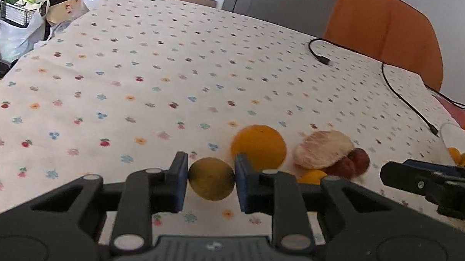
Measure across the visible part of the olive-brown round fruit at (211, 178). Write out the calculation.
Real span ≈ 2.1 cm
Edges: (211, 157), (211, 200)
Span in pixels = 200 − 157 = 43 px
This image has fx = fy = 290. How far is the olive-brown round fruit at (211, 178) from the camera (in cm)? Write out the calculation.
Depth = focal length × real span ÷ span in pixels = 290 × 2.1 ÷ 43 = 14.2 cm
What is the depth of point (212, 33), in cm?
40.2
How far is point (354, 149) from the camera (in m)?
0.226
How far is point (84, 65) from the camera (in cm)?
25.1
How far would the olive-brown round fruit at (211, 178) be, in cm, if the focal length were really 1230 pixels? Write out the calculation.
Depth = focal length × real span ÷ span in pixels = 1230 × 2.1 ÷ 43 = 60.1 cm
